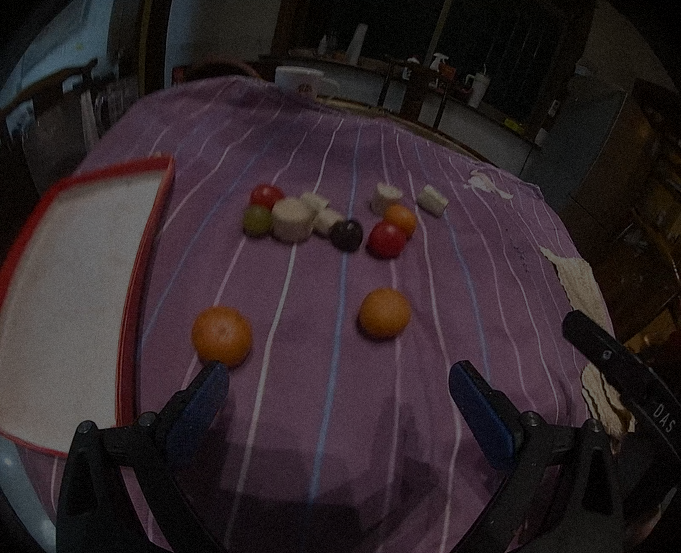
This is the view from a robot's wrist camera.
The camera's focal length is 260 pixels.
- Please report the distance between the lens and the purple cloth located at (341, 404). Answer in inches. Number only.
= 5.7
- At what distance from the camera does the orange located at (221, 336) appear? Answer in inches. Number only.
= 5.0
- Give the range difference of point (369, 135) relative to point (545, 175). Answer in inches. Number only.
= -30.6
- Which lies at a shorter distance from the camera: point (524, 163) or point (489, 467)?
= point (489, 467)
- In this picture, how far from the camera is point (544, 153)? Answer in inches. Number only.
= 46.2
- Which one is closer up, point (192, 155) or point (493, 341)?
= point (493, 341)
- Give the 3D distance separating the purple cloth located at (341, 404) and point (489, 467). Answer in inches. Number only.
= 4.7
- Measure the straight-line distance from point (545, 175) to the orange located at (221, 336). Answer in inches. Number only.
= 74.9
